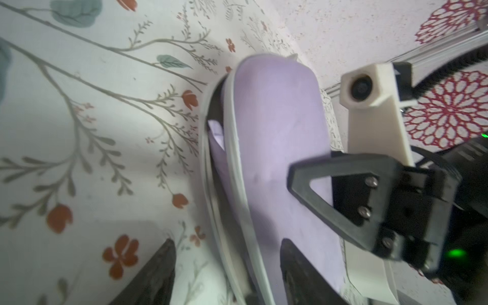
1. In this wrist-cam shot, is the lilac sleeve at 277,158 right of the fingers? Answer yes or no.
yes
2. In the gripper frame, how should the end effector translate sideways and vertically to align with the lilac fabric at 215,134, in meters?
left 0.011 m, up 0.048 m
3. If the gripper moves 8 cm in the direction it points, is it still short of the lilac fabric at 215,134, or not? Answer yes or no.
no
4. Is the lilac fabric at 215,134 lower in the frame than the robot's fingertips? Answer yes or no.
no
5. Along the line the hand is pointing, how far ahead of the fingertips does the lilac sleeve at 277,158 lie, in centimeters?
2.8 cm
